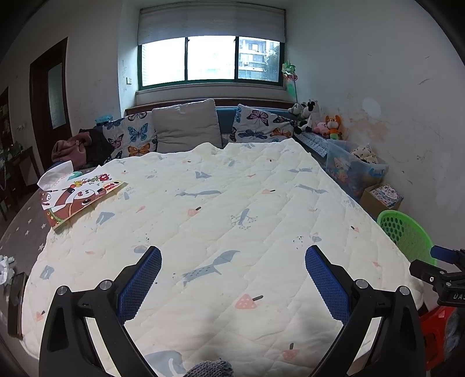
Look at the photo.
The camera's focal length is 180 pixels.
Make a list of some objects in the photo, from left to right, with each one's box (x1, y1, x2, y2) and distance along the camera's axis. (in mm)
- butterfly print pillow: [102, 112, 158, 159], 1395 mm
- grey pillow: [151, 99, 222, 153], 1457 mm
- butterfly print pillow: [228, 104, 295, 143], 1546 mm
- black and white plush toy: [289, 100, 320, 134], 1493 mm
- orange plush toy: [323, 115, 342, 140], 1291 mm
- clear plastic storage bin: [326, 139, 389, 201], 927 mm
- cardboard box: [359, 183, 402, 221], 784 mm

